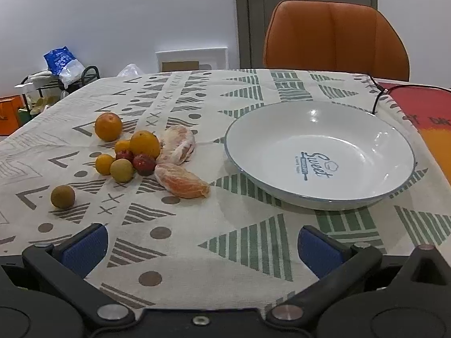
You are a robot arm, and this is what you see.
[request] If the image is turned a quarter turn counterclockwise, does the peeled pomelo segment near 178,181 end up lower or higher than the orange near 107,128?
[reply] Higher
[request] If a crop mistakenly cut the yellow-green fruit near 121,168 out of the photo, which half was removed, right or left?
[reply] Left
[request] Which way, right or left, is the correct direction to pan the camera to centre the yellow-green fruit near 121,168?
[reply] Left
